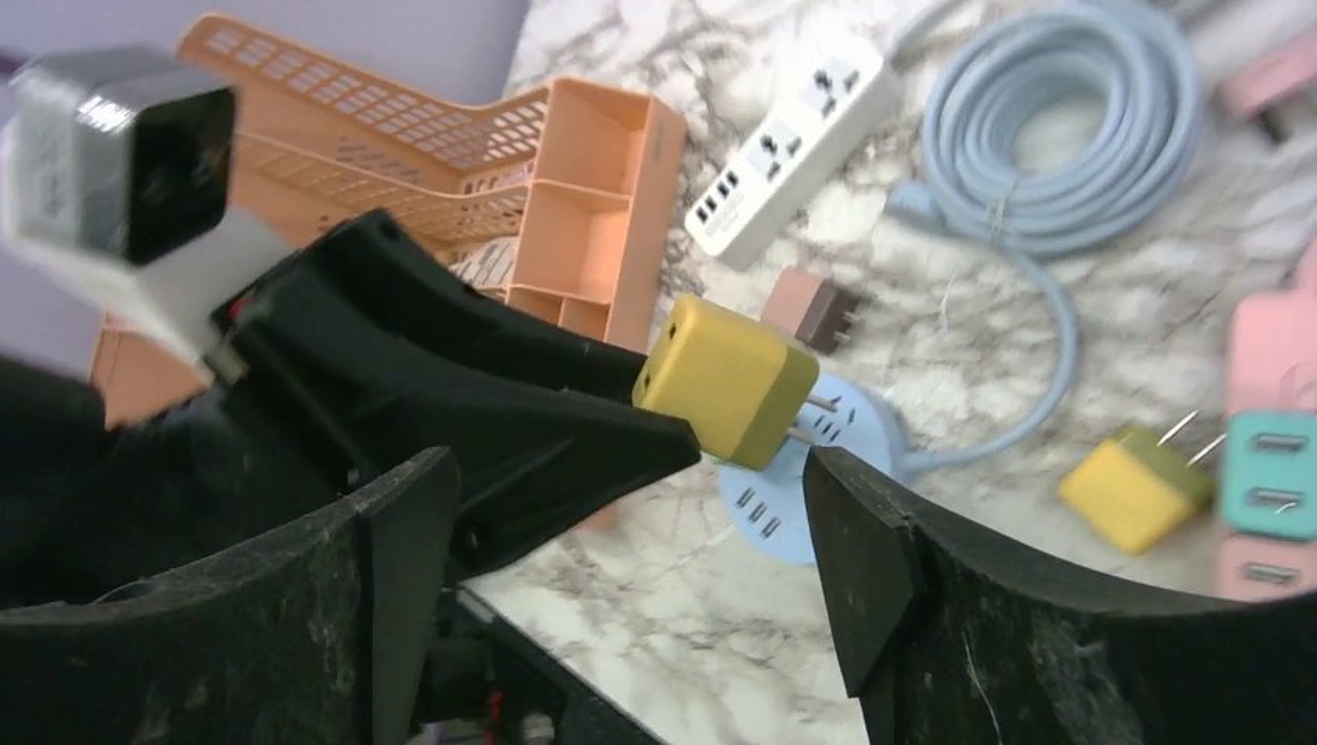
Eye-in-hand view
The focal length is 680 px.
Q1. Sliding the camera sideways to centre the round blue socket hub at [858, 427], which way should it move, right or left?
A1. right

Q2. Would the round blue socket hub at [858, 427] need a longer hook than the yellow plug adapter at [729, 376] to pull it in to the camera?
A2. yes

